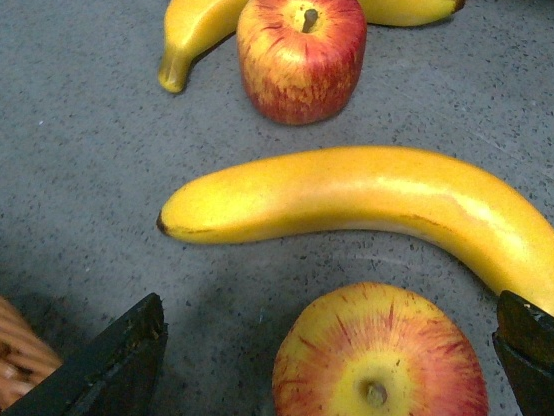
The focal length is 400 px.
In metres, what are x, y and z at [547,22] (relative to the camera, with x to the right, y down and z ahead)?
(0.177, -0.121, 0.256)

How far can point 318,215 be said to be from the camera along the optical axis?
179mm

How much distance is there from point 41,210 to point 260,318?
0.461ft

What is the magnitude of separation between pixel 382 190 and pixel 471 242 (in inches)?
1.71

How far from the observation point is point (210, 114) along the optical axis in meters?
0.249

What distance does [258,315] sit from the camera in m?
0.192

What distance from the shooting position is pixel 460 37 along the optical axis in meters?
0.258

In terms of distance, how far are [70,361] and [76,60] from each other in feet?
0.875

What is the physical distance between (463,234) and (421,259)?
3.3 centimetres

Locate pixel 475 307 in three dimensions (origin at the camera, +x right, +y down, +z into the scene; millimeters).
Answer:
(93, 47, 183)

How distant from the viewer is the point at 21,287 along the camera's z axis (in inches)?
8.16

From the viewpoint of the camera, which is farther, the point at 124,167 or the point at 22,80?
the point at 22,80

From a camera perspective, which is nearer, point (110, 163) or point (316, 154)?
point (316, 154)

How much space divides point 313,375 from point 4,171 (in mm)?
226

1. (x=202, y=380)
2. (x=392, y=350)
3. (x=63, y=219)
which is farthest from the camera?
(x=63, y=219)

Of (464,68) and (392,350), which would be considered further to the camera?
(464,68)

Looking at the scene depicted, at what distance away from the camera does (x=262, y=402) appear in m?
0.175

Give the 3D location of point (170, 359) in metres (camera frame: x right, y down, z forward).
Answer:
(-0.050, 0.071, 0.187)

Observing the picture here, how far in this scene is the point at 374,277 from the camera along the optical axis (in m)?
0.194

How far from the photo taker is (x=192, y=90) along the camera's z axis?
0.259 m

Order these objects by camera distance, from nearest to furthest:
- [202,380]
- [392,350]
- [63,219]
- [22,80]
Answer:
[392,350], [202,380], [63,219], [22,80]

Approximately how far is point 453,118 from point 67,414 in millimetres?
232

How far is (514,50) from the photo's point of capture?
0.249 metres
